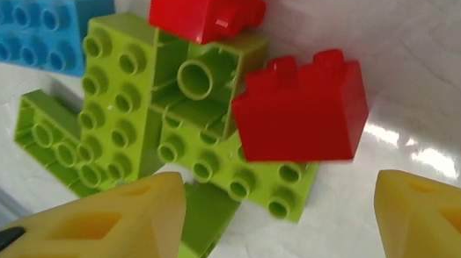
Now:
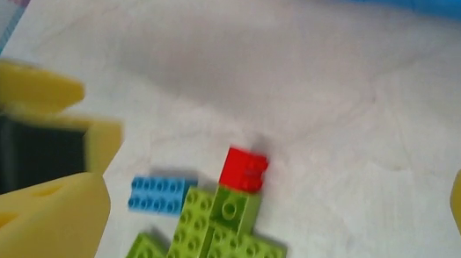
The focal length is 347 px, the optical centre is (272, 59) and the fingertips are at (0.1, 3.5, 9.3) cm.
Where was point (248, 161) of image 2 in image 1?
out of view
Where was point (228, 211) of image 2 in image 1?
[192, 84]
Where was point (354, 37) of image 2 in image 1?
out of view
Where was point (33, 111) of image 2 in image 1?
out of view
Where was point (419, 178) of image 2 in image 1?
out of view
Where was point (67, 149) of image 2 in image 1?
out of view
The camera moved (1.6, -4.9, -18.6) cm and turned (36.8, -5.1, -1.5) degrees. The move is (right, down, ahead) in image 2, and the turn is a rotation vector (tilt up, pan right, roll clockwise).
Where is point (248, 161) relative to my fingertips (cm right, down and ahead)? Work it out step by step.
Same point in image 1: out of view, so can't triangulate
Estimated depth ≈ 27.2 cm
Right of the camera = (x - centre x) * depth / focal length = (248 - 272) * 27.2 / 347 = -1.9 cm
Down from the camera = (y - centre y) * depth / focal length = (161 - 59) * 27.2 / 347 = 8.0 cm
From the fingertips = (right, down, depth) - fingertips = (-1.9, 8.0, 27.2) - (0.1, 3.5, 9.3) = (-2.0, 4.5, 17.9) cm
If I closed now, would that point be between the fingertips? no
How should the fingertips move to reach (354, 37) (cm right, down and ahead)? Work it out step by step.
Same point in image 1: out of view, so can't triangulate
Estimated depth ≈ 30.1 cm
Right of the camera = (x - centre x) * depth / focal length = (354 - 272) * 30.1 / 347 = 7.1 cm
Down from the camera = (y - centre y) * depth / focal length = (37 - 59) * 30.1 / 347 = -1.9 cm
From the fingertips = (right, down, depth) - fingertips = (7.1, -1.9, 30.1) - (0.1, 3.5, 9.3) = (7.0, -5.4, 20.8) cm
If I closed now, would that point be between the fingertips? no
